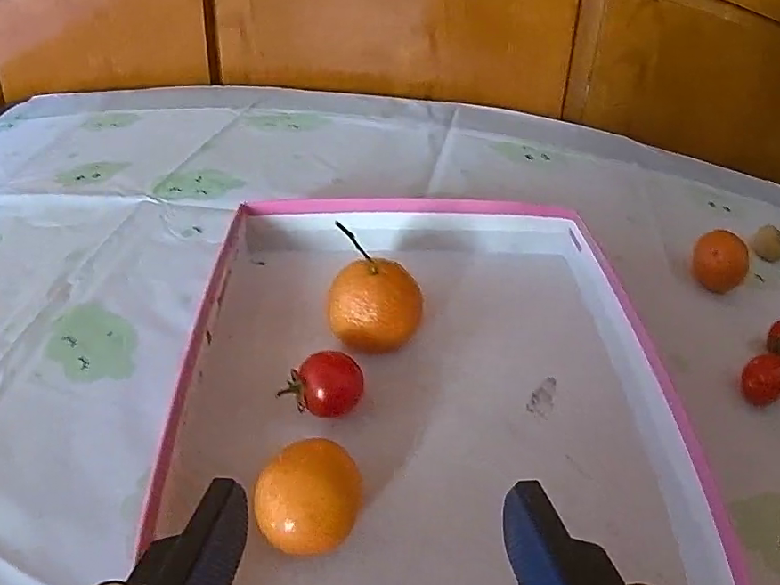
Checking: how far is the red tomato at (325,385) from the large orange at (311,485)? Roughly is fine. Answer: 5 cm
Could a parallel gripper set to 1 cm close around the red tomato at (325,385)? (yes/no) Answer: no
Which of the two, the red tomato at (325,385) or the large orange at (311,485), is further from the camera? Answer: the red tomato
